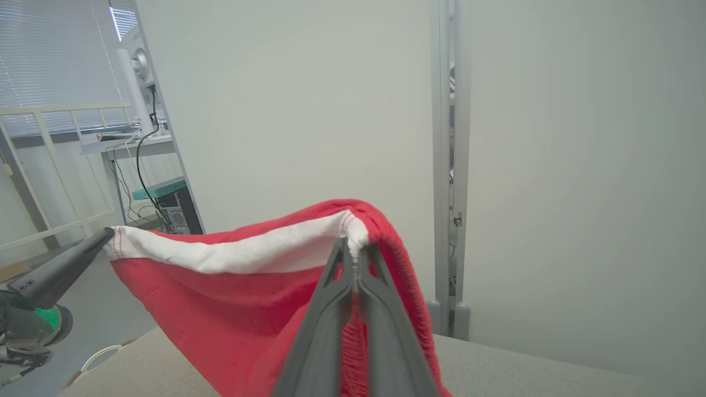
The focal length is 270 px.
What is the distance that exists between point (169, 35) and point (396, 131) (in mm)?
844

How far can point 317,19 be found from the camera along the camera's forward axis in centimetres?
64.7

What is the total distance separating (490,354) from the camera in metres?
0.422

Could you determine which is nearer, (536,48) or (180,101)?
(536,48)

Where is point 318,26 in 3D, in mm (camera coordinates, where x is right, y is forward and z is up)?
(-84, 653, 473)

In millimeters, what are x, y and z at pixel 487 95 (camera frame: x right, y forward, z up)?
(275, 549, 255)

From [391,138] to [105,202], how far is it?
2.329m

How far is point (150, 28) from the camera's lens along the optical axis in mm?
893

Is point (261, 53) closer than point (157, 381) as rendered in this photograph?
No

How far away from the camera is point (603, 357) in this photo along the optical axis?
23.25 inches

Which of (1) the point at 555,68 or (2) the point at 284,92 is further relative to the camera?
(2) the point at 284,92

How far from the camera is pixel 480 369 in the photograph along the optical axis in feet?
1.295

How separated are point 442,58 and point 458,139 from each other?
0.171m

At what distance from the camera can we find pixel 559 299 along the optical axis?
0.603 meters

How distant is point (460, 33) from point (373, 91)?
213 millimetres

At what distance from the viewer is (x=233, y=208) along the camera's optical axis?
104.6 centimetres

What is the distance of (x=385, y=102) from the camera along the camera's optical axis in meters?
0.646

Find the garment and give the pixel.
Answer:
(237, 298)
